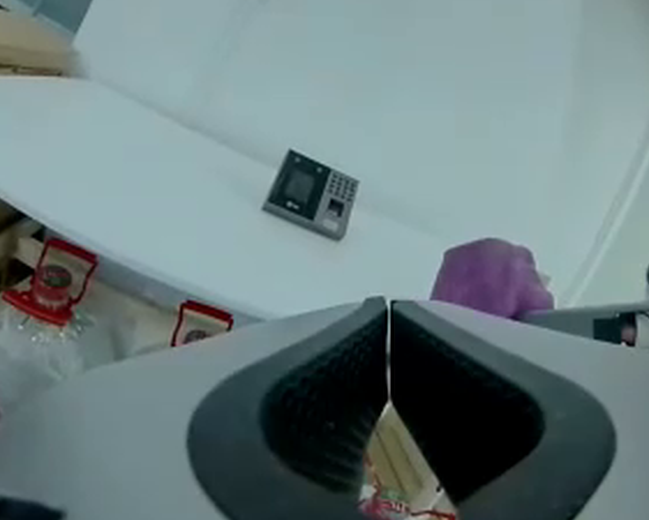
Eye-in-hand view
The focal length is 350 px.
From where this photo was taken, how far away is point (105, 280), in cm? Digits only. 68.4
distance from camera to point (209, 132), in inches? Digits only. 36.0
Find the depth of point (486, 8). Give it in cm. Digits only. 84.9
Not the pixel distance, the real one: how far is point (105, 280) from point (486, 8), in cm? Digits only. 130.2
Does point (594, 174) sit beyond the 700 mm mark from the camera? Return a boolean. true
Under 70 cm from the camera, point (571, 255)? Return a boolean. false
